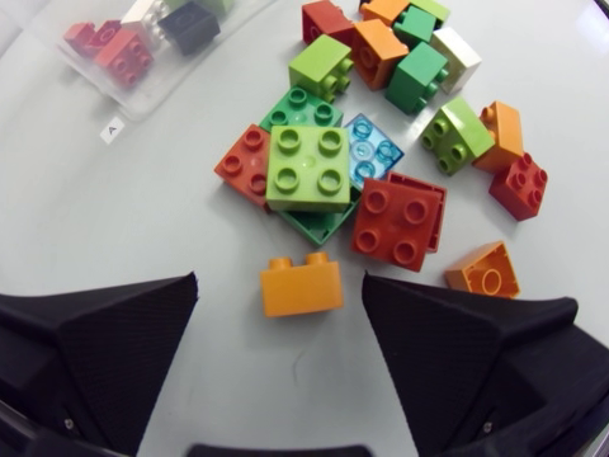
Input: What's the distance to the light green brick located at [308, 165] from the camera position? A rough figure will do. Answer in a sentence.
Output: From the viewpoint of this photo, the light green brick located at [308, 165] is 107 mm away.
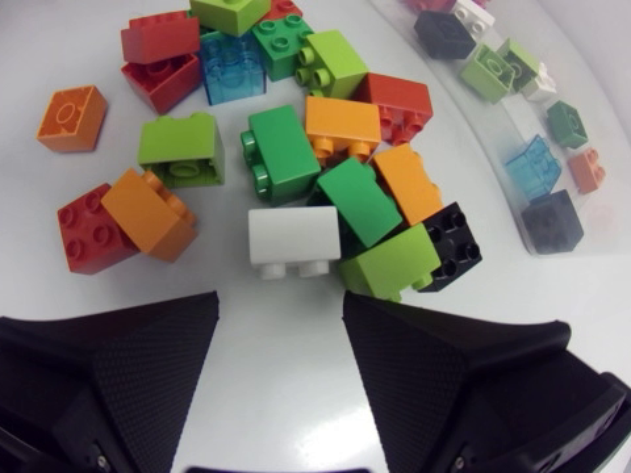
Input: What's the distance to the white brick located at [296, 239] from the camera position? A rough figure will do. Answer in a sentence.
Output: From the viewpoint of this photo, the white brick located at [296, 239] is 103 mm away.
